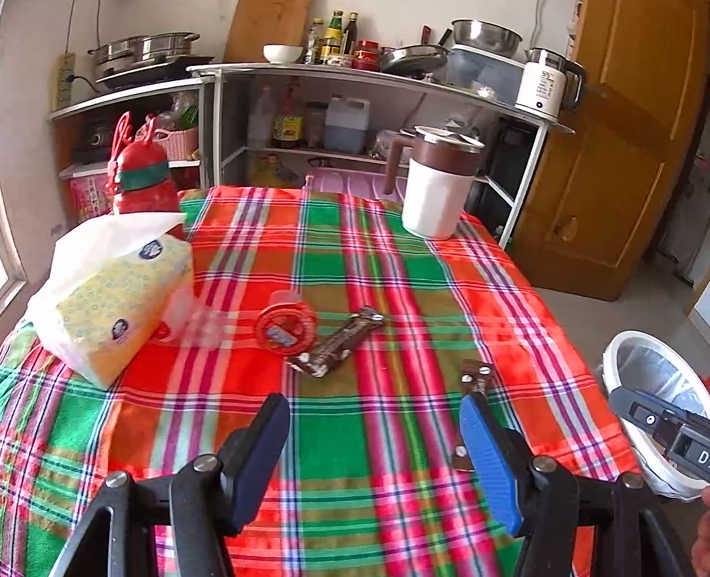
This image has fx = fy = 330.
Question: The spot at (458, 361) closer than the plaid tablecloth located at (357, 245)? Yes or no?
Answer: yes

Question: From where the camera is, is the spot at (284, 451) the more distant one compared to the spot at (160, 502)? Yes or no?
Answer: yes

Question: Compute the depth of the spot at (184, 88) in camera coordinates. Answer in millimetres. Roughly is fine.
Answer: 730 mm

